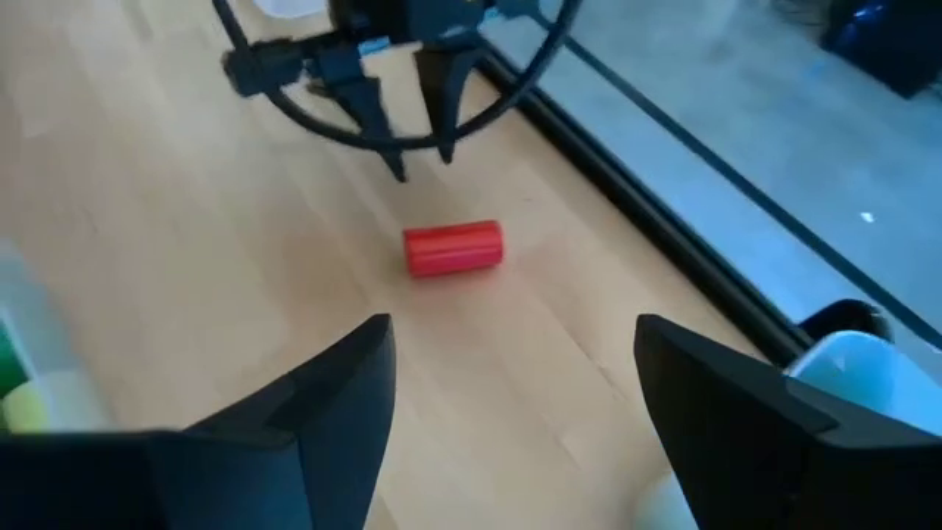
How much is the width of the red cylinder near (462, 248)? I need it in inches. 1.1 in or so.
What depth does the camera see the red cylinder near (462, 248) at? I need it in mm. I'd estimate 298 mm.
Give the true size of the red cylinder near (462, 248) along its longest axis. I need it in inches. About 2.4 in.
